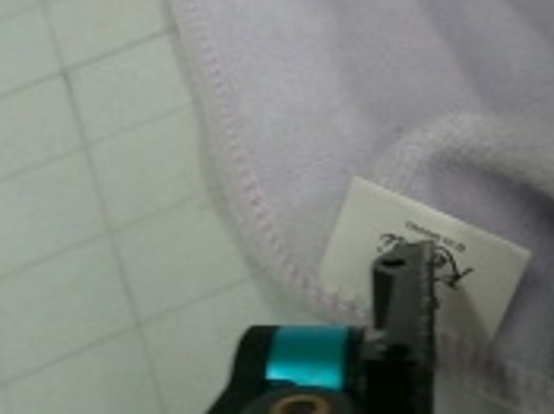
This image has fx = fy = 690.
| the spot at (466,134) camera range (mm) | 100 |
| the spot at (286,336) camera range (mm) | 85 |
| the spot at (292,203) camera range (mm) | 126 |
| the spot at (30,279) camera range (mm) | 133 |
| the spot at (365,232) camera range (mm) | 99 |
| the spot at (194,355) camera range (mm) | 118 |
